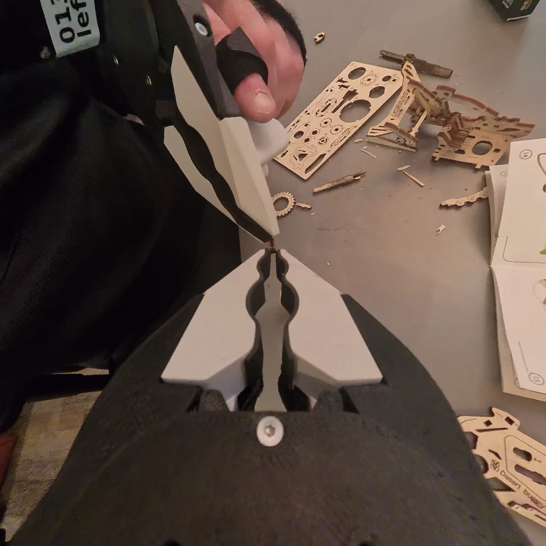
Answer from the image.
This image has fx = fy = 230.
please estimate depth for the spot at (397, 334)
Estimated at 7.1 in.

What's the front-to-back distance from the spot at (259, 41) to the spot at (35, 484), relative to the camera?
Around 38.8 in deeper.

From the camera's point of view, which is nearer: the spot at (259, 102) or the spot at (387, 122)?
The spot at (259, 102) is nearer the lens.

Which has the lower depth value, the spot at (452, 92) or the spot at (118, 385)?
The spot at (118, 385) is nearer the lens.

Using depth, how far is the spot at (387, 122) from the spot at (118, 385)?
approx 9.9 in

